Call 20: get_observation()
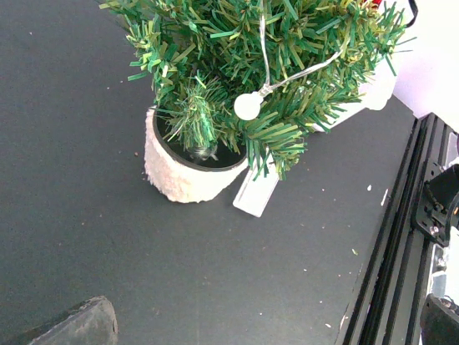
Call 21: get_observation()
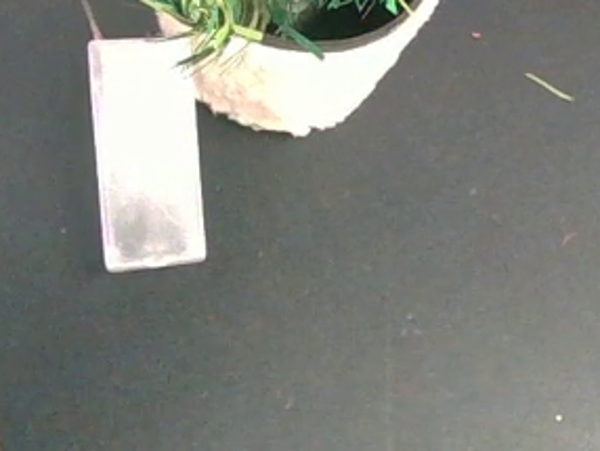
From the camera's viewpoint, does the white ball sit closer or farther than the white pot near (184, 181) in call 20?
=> closer
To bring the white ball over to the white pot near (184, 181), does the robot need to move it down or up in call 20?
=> down
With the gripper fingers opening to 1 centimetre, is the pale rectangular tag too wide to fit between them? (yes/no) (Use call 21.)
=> yes
